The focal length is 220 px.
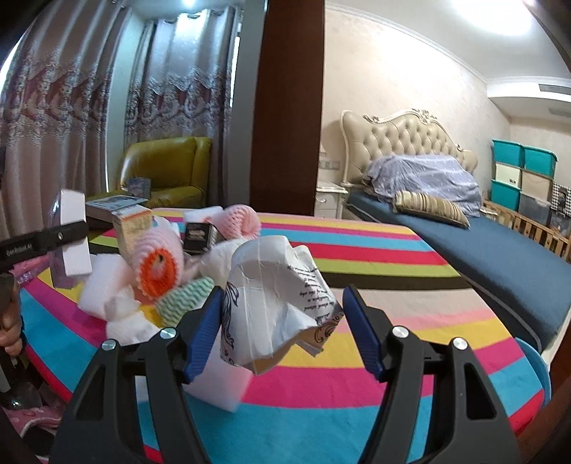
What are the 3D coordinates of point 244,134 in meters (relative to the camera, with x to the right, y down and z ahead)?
(-0.305, -0.769, 1.542)

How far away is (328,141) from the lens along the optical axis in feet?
6.343

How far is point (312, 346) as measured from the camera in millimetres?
106

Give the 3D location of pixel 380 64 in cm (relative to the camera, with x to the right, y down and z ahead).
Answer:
(102.8, -183.6, 167.5)

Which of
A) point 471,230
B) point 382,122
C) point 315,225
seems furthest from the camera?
point 382,122

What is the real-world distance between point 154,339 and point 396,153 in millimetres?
2333

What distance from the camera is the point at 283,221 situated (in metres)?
0.553

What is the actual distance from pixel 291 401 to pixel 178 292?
156 millimetres

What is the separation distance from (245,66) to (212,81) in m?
0.364

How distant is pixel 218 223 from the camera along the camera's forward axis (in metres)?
0.359

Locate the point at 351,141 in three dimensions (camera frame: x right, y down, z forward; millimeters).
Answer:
(623, -872, 1860)

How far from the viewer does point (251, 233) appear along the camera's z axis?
37.8cm

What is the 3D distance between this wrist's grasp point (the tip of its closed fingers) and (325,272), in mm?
211

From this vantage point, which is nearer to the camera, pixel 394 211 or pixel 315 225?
pixel 315 225

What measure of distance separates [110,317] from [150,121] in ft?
7.161

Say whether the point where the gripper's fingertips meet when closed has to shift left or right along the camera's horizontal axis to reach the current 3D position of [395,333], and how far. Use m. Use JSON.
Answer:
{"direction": "right", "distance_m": 0.040}

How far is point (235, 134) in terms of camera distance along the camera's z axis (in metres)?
1.546

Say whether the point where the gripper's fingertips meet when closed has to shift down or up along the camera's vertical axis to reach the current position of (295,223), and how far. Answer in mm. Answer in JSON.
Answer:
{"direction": "up", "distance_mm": 63}

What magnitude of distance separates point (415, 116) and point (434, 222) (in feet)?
4.722

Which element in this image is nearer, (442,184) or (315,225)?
(315,225)

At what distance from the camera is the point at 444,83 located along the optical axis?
171.1 centimetres

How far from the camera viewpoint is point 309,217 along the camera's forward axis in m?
0.586

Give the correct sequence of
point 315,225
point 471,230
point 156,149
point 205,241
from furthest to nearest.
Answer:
1. point 156,149
2. point 471,230
3. point 315,225
4. point 205,241

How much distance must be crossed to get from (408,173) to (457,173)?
24.13 inches

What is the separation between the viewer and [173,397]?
0.139 ft

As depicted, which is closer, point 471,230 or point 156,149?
point 471,230

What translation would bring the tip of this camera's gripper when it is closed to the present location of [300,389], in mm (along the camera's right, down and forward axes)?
(12, 92, 20)
